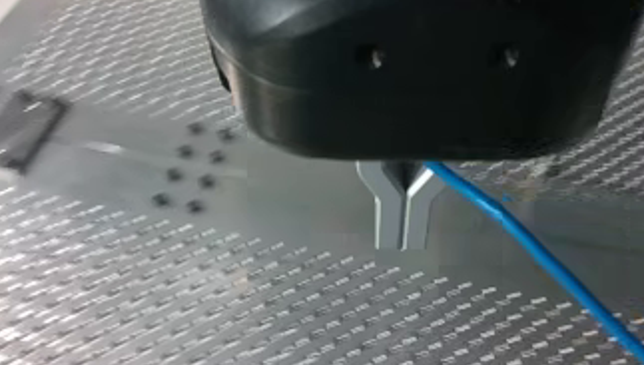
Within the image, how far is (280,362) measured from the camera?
0.45 m

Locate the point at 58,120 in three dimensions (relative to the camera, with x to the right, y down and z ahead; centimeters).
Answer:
(-25.0, -5.8, 59.8)

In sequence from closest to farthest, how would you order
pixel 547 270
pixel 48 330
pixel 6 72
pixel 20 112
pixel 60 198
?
pixel 48 330, pixel 547 270, pixel 60 198, pixel 20 112, pixel 6 72

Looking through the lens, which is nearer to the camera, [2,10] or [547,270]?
[547,270]

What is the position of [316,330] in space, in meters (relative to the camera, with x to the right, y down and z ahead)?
(-0.005, 0.114, 0.463)

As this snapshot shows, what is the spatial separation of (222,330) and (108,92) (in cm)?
29.2

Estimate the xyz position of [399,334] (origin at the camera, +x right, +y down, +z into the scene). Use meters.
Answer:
(0.060, 0.117, 0.462)

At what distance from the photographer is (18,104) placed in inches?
23.79

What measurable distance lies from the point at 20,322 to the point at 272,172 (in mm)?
233

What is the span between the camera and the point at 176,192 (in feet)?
1.79

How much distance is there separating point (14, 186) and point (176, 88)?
17.7 cm

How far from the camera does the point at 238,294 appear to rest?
0.48 meters

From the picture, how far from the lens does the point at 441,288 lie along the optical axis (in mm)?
489

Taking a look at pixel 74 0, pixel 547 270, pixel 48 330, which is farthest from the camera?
pixel 74 0

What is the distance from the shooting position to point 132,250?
0.51m

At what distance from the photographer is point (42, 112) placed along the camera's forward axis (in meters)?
0.60

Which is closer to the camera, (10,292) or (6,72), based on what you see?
(10,292)

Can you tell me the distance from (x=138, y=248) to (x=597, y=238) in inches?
15.54

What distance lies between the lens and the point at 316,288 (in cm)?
48.7

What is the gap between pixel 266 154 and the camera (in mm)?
578

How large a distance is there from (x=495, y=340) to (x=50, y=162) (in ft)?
1.37

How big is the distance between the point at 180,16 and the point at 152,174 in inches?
9.21

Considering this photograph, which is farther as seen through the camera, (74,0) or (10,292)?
(74,0)
